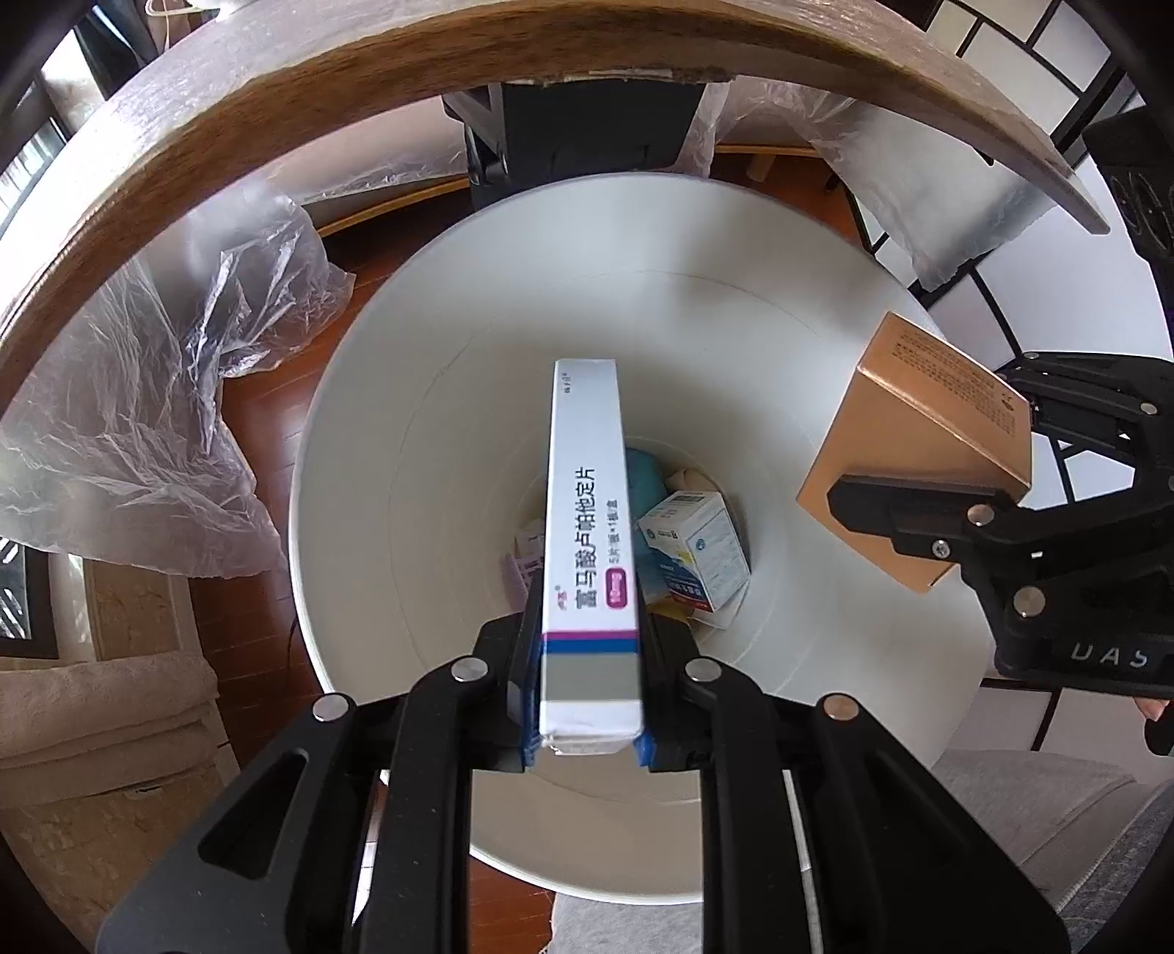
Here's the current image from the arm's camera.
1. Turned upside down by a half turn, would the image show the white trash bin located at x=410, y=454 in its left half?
No.
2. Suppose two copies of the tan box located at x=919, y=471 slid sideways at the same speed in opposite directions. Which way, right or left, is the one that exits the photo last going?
Left.
